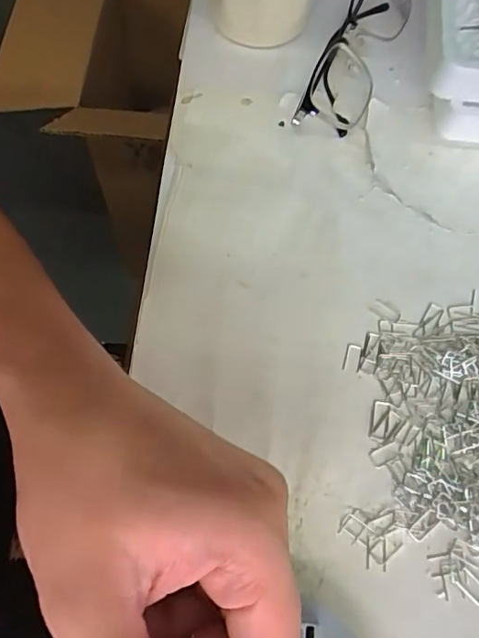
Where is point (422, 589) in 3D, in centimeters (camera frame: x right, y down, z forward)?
(8.3, 12.3, 24.7)

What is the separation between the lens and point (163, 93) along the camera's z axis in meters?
0.886

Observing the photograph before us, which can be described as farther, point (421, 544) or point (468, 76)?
point (468, 76)

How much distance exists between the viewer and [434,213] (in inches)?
12.68

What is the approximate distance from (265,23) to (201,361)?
0.240 metres

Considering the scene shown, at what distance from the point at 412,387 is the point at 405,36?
0.802 feet

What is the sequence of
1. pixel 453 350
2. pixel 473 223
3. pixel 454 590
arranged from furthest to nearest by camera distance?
pixel 473 223
pixel 453 350
pixel 454 590

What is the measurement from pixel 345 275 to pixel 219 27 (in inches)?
7.91

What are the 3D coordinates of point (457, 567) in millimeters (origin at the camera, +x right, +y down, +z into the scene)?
(100, 115, 251)

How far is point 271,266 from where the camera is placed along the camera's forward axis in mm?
308

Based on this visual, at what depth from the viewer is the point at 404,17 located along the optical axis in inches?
14.84

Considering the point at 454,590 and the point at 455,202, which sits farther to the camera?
the point at 455,202

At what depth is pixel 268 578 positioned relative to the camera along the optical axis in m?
0.149

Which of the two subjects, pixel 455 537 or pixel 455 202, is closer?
pixel 455 537

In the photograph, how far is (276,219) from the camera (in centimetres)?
32.3

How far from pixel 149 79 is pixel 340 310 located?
2.426 feet

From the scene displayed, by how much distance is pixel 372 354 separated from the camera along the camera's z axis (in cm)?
29.1

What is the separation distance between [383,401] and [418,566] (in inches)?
3.08

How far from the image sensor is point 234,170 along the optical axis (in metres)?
0.337

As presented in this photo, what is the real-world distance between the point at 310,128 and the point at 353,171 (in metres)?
0.040

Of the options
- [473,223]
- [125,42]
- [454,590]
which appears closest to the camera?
[454,590]

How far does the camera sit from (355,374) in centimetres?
28.6

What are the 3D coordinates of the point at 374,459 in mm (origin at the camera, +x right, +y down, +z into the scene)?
(67, 70, 270)
